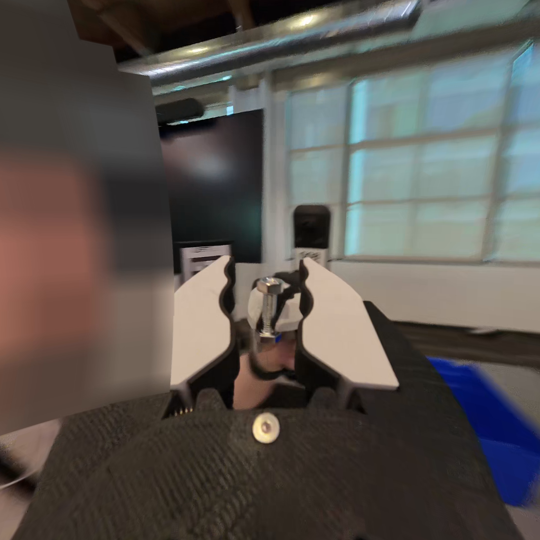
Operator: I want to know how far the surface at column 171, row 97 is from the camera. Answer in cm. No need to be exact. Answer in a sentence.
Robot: The surface at column 171, row 97 has a depth from the camera of 288 cm.
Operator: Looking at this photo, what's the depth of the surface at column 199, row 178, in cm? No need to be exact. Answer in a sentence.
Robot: The distance between the lens and the surface at column 199, row 178 is 158 cm.
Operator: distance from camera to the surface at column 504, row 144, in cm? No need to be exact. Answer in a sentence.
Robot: The surface at column 504, row 144 sits 232 cm from the camera.
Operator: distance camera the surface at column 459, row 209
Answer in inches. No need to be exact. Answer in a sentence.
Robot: The surface at column 459, row 209 is at a depth of 99 in.
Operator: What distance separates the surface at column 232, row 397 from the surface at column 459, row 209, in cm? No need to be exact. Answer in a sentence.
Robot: The Euclidean distance from the surface at column 232, row 397 to the surface at column 459, row 209 measures 314 cm.
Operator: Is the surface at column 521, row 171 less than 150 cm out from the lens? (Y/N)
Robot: N
